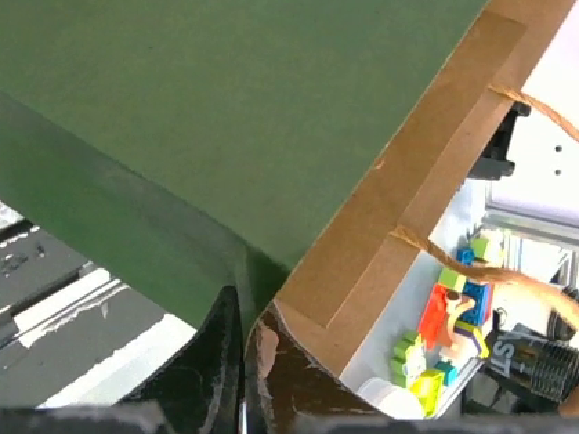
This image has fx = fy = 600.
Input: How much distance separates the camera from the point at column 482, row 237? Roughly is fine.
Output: Approximately 87 centimeters.
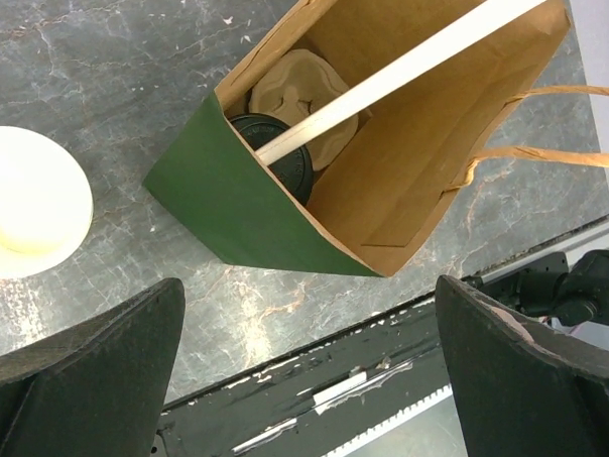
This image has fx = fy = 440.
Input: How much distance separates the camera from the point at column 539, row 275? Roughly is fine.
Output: Approximately 58 centimeters.
